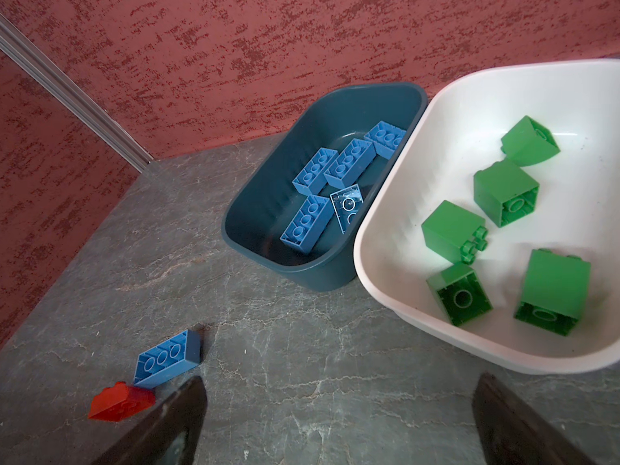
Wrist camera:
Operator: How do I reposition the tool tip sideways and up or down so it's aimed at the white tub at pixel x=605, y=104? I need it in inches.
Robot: 8.9 to the right / 3.0 up
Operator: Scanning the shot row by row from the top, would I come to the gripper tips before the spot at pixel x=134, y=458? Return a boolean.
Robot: True
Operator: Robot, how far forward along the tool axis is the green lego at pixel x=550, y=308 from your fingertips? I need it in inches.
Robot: 2.7
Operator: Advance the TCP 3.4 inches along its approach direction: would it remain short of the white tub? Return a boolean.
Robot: True
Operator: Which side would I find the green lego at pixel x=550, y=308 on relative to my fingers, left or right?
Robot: right
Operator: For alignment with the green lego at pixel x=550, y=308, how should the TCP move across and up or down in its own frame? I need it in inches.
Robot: 5.2 to the right / 1.0 down
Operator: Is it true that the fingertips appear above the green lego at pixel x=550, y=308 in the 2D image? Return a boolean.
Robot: False
